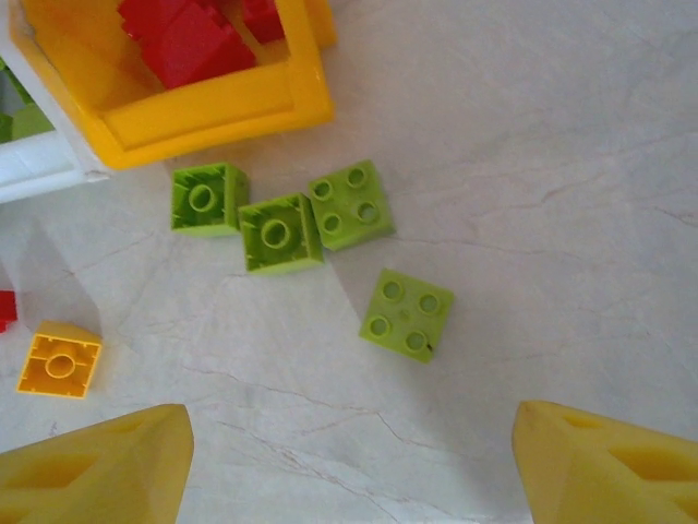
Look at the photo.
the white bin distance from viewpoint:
9 inches
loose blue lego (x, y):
no loose blue lego in view
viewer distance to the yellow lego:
9 inches
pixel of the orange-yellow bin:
x=218, y=109
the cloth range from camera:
not found
